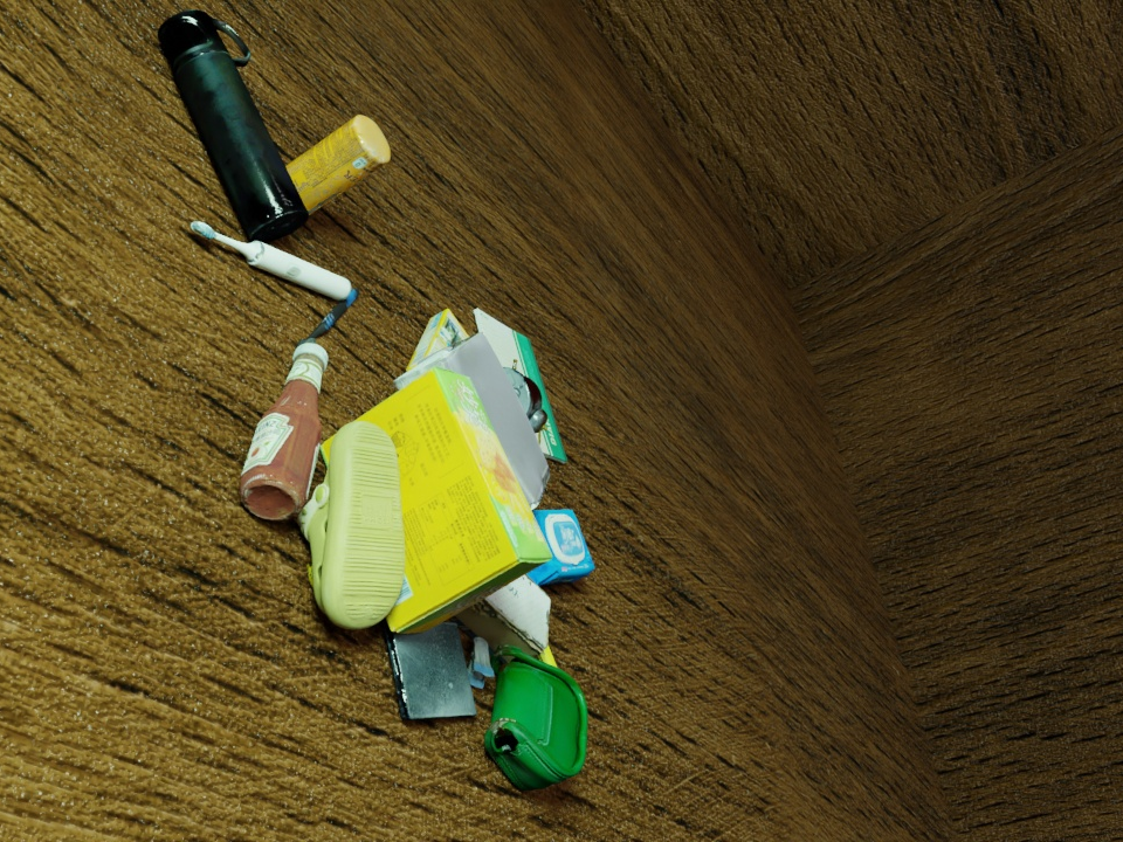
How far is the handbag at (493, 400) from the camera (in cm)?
122.6
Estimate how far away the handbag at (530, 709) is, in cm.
112.1
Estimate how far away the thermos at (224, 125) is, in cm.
113.0
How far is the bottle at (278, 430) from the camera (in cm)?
100.5
